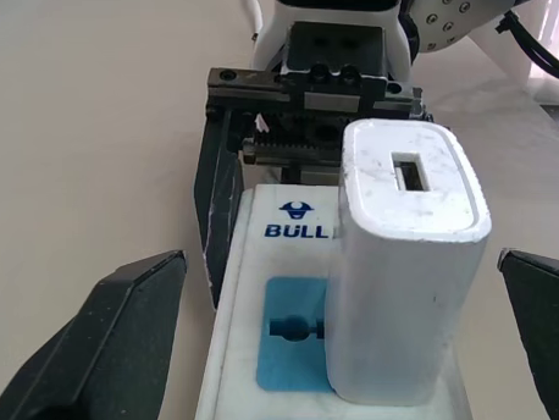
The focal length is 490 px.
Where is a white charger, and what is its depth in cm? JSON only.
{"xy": [400, 260], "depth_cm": 7.7}
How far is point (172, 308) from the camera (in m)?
0.100
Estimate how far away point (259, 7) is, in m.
0.442
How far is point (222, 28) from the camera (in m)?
0.417
